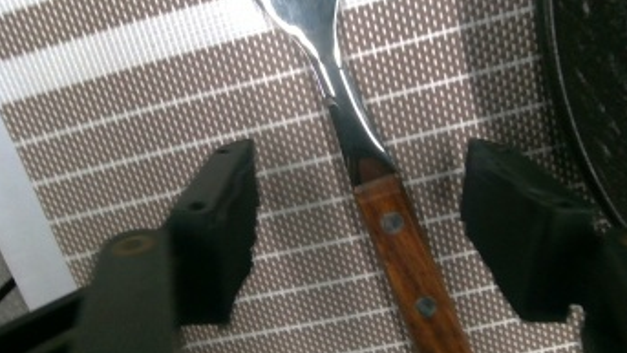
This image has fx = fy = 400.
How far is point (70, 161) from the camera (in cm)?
11.8
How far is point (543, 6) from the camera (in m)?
0.082
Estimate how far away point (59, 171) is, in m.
0.118
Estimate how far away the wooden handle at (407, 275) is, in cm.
10.8
